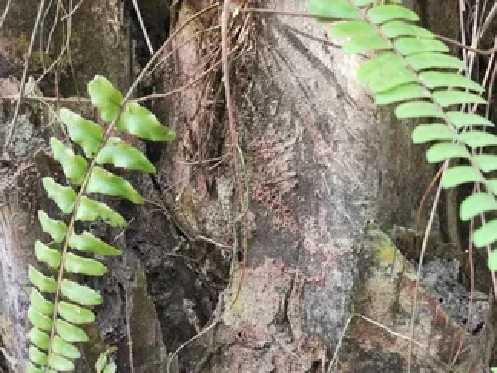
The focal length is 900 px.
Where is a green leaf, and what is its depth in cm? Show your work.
Location: (125, 157)
Edges: (102, 149), (155, 168)
Size in the image = √((155 − 102)² + (168 − 149)²) = 56 px
True size ≈ 4.3 cm
Distance = focal length × true size ÷ size in the image = 900 × 4.3 ÷ 56 = 69.1 cm
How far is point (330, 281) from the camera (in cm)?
80.7
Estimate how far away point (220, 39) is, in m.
0.831
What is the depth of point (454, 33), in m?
0.788
